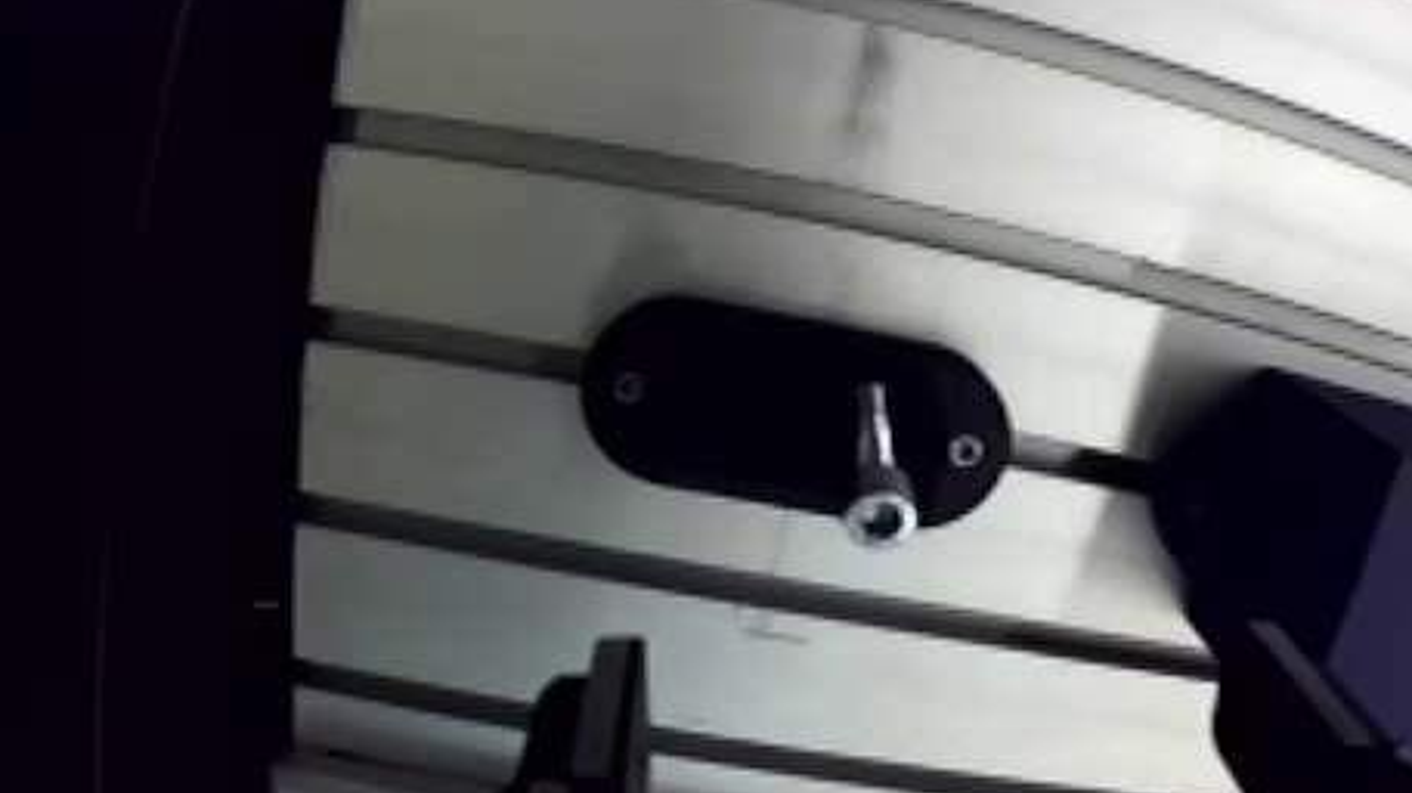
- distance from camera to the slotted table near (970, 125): 26 cm
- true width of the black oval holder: 4 cm
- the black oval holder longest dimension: 11 cm
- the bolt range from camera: 25 cm
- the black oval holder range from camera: 28 cm
